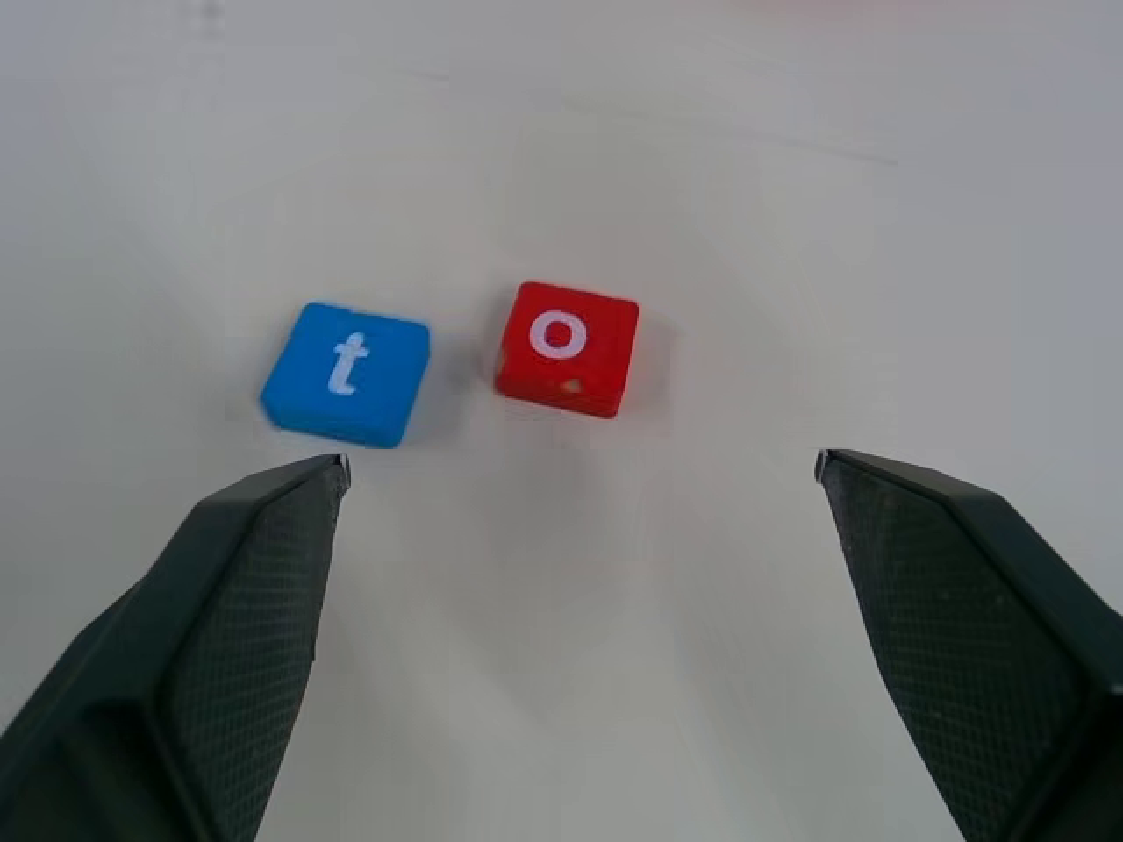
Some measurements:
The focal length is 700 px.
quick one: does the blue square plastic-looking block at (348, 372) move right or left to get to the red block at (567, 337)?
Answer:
right
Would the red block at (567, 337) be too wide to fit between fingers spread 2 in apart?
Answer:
no
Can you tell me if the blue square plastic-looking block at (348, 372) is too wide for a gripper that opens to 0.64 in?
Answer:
yes
